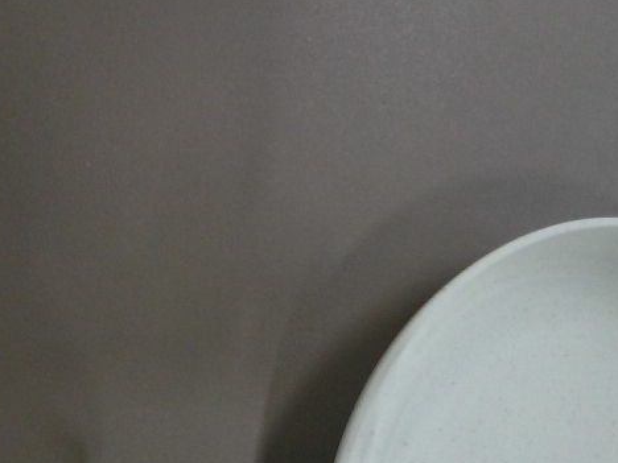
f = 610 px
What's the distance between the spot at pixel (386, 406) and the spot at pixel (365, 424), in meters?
0.015 m.
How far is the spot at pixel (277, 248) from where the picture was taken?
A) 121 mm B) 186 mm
B
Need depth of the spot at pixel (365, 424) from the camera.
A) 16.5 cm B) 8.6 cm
A
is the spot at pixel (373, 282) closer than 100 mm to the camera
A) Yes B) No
B
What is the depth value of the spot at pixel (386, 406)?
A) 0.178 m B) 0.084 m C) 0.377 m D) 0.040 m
A
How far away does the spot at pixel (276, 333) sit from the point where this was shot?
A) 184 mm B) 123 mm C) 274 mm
A
